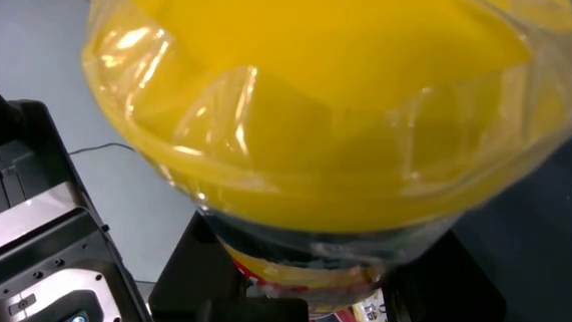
From the viewpoint of this photo, the spot at pixel x=107, y=264 is 37.9 centimetres away.
The distance between the lens and the spot at pixel x=60, y=209 is 40.7 centimetres.
The spot at pixel x=59, y=172 appears at a camera distance of 43.5 centimetres.
The picture puts the spot at pixel x=55, y=266 at a depth of 38.0 centimetres.
The spot at pixel x=76, y=233 appears at a camera distance of 40.0 centimetres.
